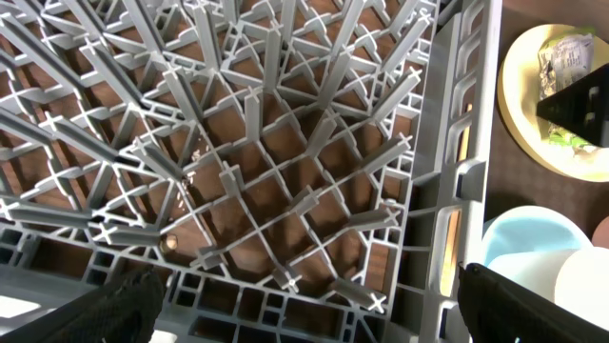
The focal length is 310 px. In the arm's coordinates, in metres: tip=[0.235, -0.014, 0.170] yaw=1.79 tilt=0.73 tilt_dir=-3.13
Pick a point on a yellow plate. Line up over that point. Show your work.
Yellow plate: pixel (519, 72)
Going straight down, the gripper lands at: (269, 262)
Offset right in the picture: about 0.267 m
Offset up in the picture: about 0.200 m
Picture right, in the arm's axes = (cos(yaw), sin(yaw)) = (cos(1.79), sin(1.79)) = (-0.217, 0.976)
Picture up, in the arm's axes = (-sin(yaw), cos(yaw)) = (-0.976, -0.217)
Move = offset right * picture right + offset up * picture up = 0.267 * (-0.217, 0.976) + 0.200 * (-0.976, -0.217) = (-0.253, 0.217) m
Goal = tip + move = (0.235, -0.014) + (-0.253, 0.217) = (-0.018, 0.203) m
Length of the move = sqrt((-0.253)^2 + 0.217^2) = 0.333 m
Lined up before moving (within 0.02 m)? 0.333 >= 0.02, so no
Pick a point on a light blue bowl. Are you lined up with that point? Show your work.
Light blue bowl: pixel (531, 229)
Going straight down, the gripper lands at: (269, 262)
Offset right in the picture: about 0.230 m
Offset up in the picture: about 0.028 m
Picture right, in the arm's axes = (cos(yaw), sin(yaw)) = (cos(1.79), sin(1.79)) = (-0.217, 0.976)
Picture up, in the arm's axes = (-sin(yaw), cos(yaw)) = (-0.976, -0.217)
Move = offset right * picture right + offset up * picture up = 0.230 * (-0.217, 0.976) + 0.028 * (-0.976, -0.217) = (-0.077, 0.218) m
Goal = tip + move = (0.235, -0.014) + (-0.077, 0.218) = (0.158, 0.204) m
Length of the move = sqrt((-0.077)^2 + 0.218^2) = 0.231 m
Lined up (within 0.02 m)? 0.231 >= 0.02, so no
